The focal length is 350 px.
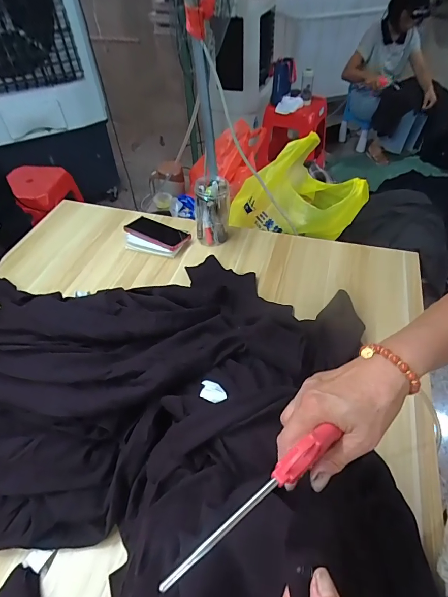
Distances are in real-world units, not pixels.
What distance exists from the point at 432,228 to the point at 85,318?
3.153ft

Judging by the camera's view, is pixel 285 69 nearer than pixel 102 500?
No

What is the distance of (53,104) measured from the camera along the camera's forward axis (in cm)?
160.3

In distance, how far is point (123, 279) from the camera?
0.869m

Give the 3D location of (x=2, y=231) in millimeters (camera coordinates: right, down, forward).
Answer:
(-581, -177, 927)

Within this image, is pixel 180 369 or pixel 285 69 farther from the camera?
pixel 285 69

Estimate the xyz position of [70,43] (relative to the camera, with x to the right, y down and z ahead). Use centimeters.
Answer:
(-66.9, -111.5, 154.6)

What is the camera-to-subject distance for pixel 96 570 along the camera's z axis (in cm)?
46.1

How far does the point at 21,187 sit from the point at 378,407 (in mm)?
1633

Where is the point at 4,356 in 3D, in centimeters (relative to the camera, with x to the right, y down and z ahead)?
(-32.8, 8.6, 52.7)

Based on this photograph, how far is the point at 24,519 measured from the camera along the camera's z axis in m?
0.471

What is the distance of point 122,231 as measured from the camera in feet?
2.909

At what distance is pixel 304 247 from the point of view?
85.7cm

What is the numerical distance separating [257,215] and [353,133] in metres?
1.940

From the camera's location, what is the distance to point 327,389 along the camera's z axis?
311 mm

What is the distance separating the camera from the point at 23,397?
502mm

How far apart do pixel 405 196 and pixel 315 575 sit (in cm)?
106.5

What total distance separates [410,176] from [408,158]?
0.298 metres

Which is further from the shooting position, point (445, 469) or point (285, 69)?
point (285, 69)

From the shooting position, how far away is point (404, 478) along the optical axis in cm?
53.1

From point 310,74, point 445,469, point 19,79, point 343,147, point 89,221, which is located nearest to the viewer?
point 89,221

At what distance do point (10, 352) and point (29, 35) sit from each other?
159.0cm

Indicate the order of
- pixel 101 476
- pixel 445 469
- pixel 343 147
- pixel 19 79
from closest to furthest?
pixel 101 476 < pixel 445 469 < pixel 19 79 < pixel 343 147
